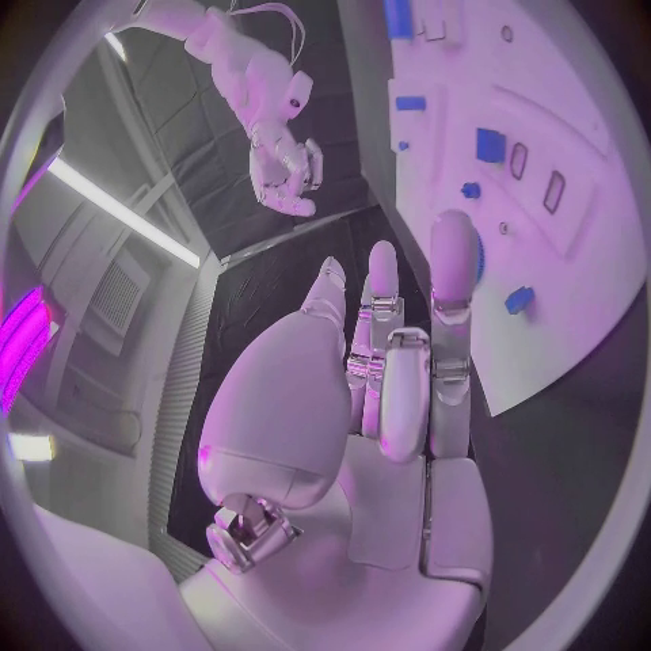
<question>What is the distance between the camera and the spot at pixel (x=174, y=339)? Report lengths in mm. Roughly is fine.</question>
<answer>The camera is 1269 millimetres from the spot at pixel (x=174, y=339).</answer>
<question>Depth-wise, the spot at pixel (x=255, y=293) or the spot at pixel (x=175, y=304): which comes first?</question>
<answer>I'd say the spot at pixel (x=255, y=293).</answer>
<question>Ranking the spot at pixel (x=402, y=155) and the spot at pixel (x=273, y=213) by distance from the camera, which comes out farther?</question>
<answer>I think the spot at pixel (x=273, y=213).</answer>
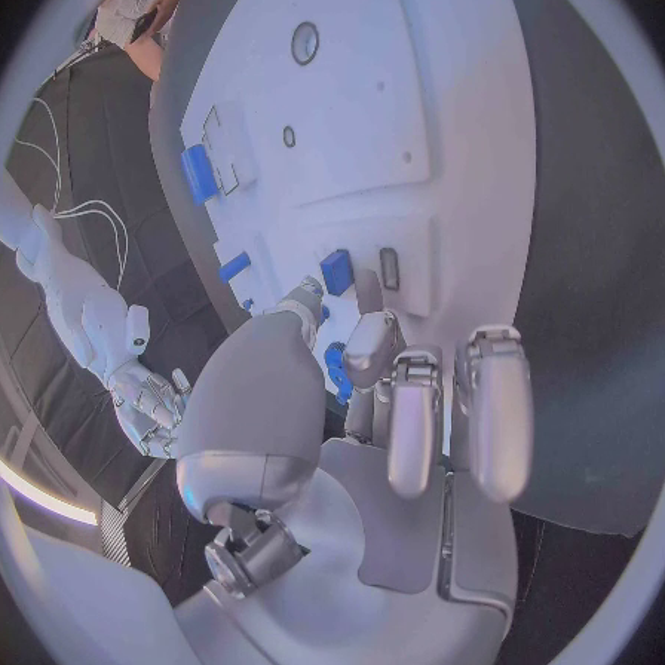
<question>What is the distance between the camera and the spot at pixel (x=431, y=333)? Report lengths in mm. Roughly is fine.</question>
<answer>The camera is 133 millimetres from the spot at pixel (x=431, y=333).</answer>
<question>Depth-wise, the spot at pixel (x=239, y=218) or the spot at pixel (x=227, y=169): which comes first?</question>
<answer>I'd say the spot at pixel (x=227, y=169).</answer>
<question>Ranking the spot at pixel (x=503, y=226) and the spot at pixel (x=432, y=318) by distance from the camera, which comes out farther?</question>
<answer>I think the spot at pixel (x=432, y=318).</answer>
